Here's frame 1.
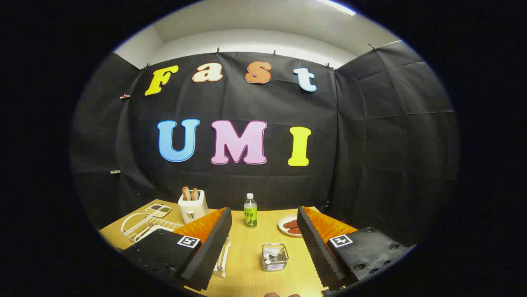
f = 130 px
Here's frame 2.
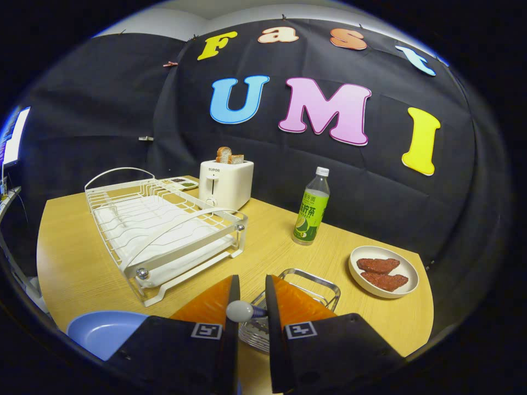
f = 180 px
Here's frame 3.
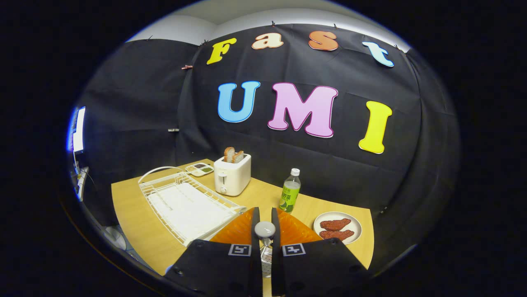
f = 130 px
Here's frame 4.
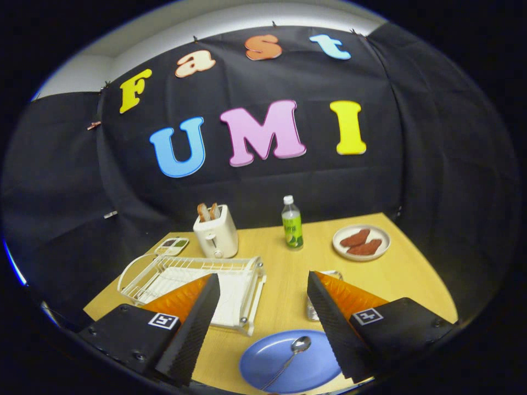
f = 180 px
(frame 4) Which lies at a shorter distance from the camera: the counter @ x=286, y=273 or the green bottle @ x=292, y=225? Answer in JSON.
{"answer": "counter"}

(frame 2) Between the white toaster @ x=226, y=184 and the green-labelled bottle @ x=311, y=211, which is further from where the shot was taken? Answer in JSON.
{"answer": "white toaster"}

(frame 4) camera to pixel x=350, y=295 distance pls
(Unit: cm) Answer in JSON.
{"answer_cm": 9}

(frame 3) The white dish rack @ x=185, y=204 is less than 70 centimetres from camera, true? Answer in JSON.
{"answer": true}

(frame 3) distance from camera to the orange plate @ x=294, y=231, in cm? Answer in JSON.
{"answer_cm": 9}

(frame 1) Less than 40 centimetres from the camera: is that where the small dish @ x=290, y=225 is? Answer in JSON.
{"answer": false}

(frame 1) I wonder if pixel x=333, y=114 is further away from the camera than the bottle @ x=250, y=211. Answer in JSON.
{"answer": true}

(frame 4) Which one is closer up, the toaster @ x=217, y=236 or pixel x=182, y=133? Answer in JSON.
{"answer": "toaster @ x=217, y=236"}

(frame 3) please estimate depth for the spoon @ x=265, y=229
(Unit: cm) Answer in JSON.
{"answer_cm": 9}

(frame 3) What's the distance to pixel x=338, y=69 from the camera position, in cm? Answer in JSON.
{"answer_cm": 49}

